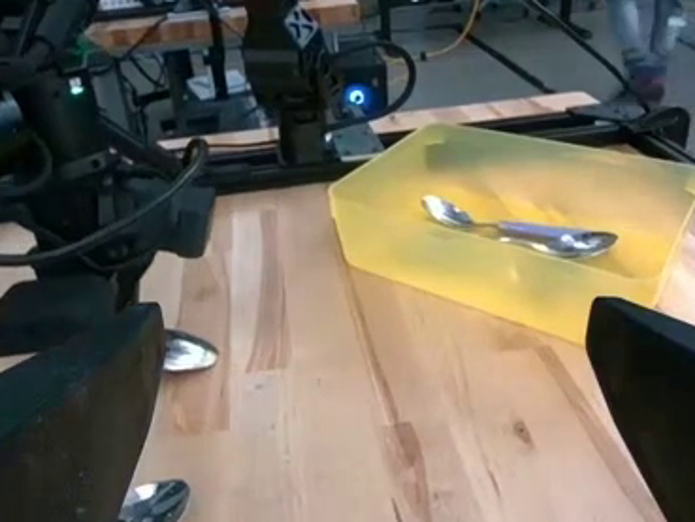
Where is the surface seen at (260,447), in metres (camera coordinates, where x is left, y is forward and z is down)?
(0.052, 0.369, 0.110)

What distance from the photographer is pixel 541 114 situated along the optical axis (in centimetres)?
77.9

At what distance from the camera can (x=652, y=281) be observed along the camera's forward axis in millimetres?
374

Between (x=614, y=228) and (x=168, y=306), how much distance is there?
382mm

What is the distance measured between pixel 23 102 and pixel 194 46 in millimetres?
1412

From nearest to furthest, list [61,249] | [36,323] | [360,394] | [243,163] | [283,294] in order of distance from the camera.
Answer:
[36,323] < [61,249] < [360,394] < [283,294] < [243,163]

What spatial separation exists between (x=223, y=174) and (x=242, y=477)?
14.99 inches

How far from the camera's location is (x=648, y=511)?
318 mm

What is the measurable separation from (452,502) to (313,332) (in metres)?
0.17

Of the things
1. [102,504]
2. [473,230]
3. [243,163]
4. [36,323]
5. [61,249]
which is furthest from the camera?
[243,163]

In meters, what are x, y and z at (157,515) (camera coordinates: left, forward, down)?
(0.096, 0.313, 0.128)

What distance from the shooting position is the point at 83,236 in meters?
0.35

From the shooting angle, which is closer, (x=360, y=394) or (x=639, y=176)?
(x=360, y=394)

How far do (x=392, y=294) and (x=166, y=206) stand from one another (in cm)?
19.8

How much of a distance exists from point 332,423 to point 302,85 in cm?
34.0

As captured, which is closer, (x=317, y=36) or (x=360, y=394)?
(x=360, y=394)

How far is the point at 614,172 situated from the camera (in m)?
0.52

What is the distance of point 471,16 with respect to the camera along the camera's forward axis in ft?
14.05

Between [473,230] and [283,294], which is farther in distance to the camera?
[473,230]

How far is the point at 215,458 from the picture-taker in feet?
1.19

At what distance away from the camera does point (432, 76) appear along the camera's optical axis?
11.845ft

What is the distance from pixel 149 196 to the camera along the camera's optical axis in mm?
365

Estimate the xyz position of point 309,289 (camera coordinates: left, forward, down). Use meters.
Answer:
(0.031, 0.502, 0.022)
